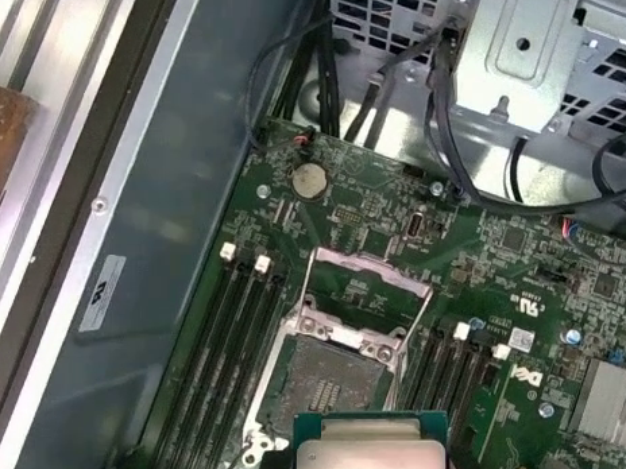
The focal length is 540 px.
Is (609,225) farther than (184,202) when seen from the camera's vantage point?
Yes

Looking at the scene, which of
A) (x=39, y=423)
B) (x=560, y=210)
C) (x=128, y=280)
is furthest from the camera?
(x=560, y=210)

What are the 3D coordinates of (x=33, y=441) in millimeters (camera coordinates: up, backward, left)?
(-73, -189, 99)

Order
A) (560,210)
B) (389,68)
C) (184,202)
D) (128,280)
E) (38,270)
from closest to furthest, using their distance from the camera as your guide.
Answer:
1. (38,270)
2. (128,280)
3. (184,202)
4. (560,210)
5. (389,68)

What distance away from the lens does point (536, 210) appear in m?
0.297

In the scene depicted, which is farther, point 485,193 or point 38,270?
point 485,193

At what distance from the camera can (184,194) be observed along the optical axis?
0.250 meters

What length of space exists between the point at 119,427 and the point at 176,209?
0.119 meters

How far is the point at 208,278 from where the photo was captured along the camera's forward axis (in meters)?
0.311

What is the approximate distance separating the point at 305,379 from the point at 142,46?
19.6 centimetres

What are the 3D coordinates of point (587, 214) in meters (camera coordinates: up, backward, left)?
(0.012, -0.314, -0.165)

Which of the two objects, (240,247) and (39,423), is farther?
(240,247)

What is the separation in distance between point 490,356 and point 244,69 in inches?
7.83

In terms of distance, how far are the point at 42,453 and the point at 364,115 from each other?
0.245 m

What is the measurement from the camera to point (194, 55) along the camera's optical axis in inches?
8.35

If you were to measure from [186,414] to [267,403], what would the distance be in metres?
0.046

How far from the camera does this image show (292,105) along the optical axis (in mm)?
336

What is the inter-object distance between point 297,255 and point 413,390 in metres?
0.101

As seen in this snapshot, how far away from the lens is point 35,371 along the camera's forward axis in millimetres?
160

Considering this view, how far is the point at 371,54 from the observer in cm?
33.9

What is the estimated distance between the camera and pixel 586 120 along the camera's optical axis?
0.316 m

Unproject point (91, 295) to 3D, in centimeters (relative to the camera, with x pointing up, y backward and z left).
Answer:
(-2.2, -19.3, 7.9)

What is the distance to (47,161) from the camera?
34.9 centimetres
